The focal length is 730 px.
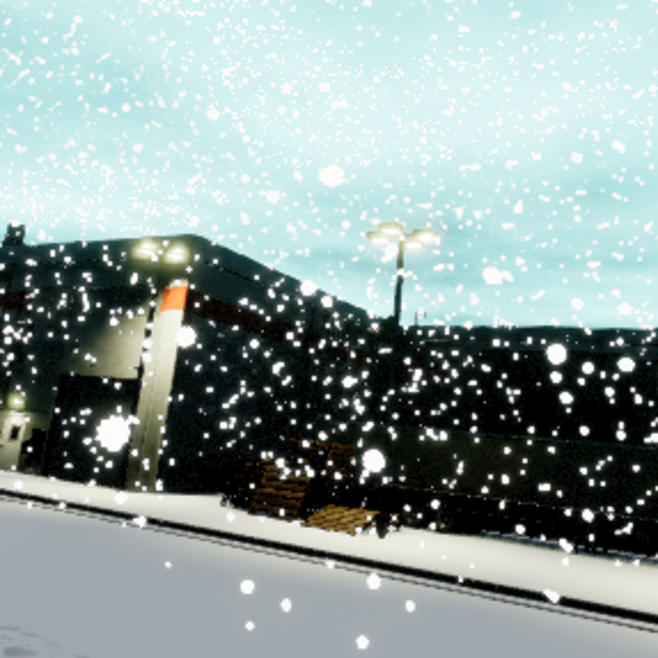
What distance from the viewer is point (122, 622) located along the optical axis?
1193 cm

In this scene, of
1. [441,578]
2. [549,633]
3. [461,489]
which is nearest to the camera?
[549,633]

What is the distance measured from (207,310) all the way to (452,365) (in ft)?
46.1

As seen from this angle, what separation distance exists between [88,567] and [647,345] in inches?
1434

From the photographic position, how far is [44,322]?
36.8 metres

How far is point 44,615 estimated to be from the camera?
38.7 ft

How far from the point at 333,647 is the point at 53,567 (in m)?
6.53

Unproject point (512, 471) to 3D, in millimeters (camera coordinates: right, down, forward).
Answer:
(7321, 5374, 31159)

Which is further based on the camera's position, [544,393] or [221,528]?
[544,393]

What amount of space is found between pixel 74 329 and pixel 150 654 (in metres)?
27.4

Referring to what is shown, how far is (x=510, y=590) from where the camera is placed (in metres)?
17.8

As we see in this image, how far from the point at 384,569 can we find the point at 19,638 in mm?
10461

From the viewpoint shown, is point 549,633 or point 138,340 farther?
point 138,340

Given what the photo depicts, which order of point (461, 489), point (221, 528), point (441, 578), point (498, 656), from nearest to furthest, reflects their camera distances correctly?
point (498, 656) → point (441, 578) → point (221, 528) → point (461, 489)

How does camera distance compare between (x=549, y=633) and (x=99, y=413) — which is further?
(x=99, y=413)

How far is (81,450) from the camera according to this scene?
113 ft

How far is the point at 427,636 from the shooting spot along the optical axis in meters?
13.4

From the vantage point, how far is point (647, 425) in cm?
3327

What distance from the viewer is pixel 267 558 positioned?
64.9ft

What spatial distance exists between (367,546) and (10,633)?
12713 mm

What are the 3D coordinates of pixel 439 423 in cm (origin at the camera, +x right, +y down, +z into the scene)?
(540, 430, 3792)

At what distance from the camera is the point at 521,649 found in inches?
519

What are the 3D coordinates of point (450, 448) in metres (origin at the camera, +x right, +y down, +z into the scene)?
(5.09, 4.71, 32.57)
